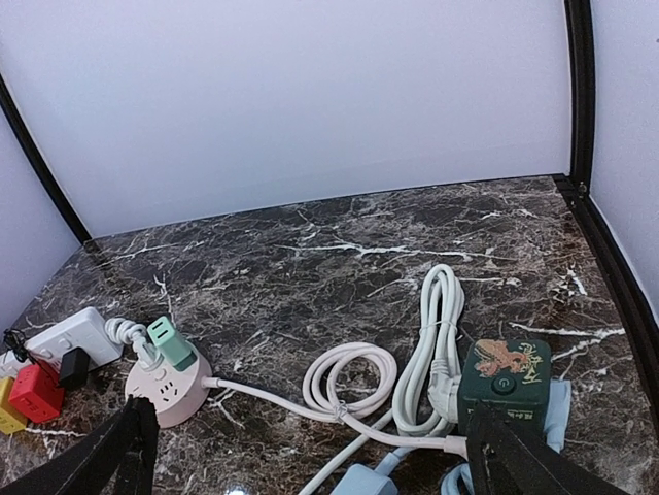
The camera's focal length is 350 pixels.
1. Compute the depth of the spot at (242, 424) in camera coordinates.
Roughly 29 centimetres from the viewpoint.
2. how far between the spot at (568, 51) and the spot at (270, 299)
Roughly 54 centimetres.
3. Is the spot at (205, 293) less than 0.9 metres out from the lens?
yep
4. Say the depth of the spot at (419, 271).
Approximately 39 centimetres.
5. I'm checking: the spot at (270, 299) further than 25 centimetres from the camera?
yep
